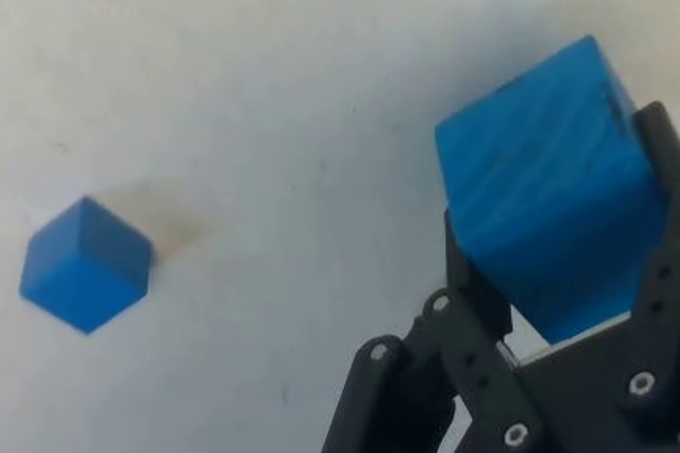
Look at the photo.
Q: Grasp planning: width of the blue block at (x=86, y=264)?
A: 4.3cm
Q: From where this photo was taken, how far away is the blue block at (x=86, y=264)?
A: 30.5cm
